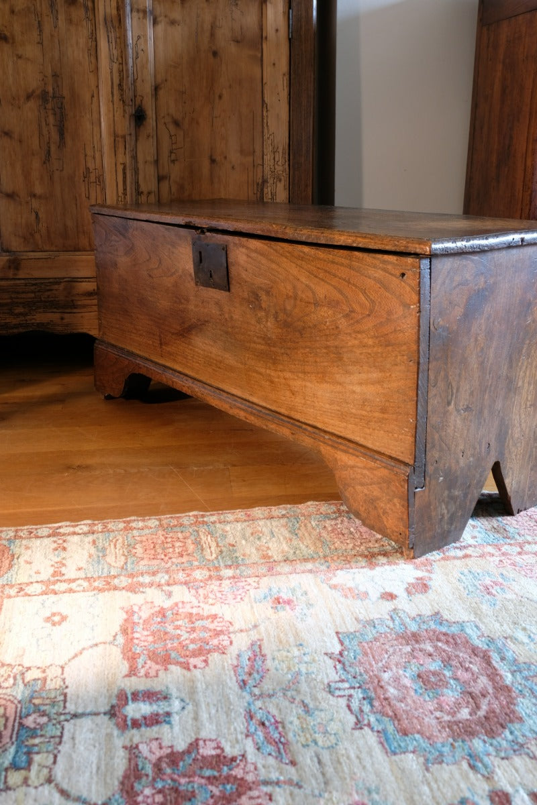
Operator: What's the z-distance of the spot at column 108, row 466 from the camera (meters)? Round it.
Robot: 2.7
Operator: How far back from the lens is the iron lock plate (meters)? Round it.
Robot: 2.6
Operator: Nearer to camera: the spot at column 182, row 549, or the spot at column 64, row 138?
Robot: spot at column 182, row 549
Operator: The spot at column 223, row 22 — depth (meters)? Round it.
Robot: 3.4
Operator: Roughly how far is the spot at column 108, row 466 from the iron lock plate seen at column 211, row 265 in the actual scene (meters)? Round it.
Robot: 0.5
